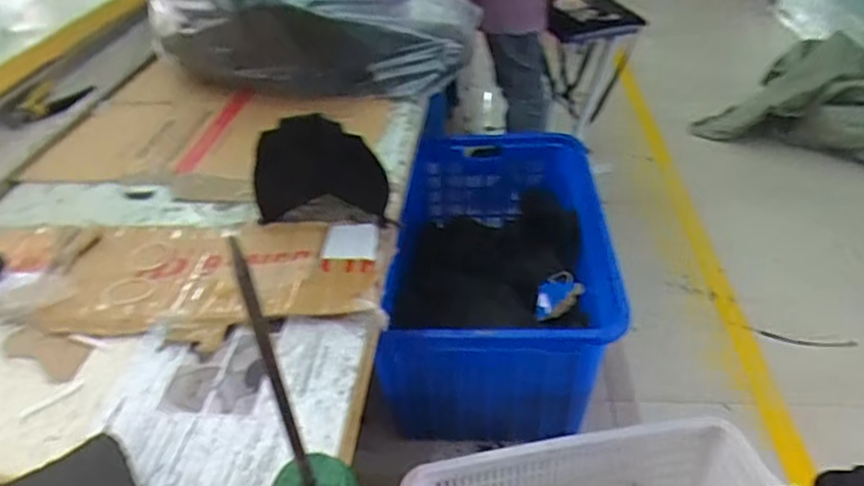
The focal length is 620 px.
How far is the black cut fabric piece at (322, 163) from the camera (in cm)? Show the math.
Edge pixels: (253, 173), (386, 173)
Actual size ~ 15.0 cm
Size in pixels = 386 - 253 = 133 px
Depth = focal length * actual size / size in pixels = 620 * 15.0 / 133 = 69.9 cm
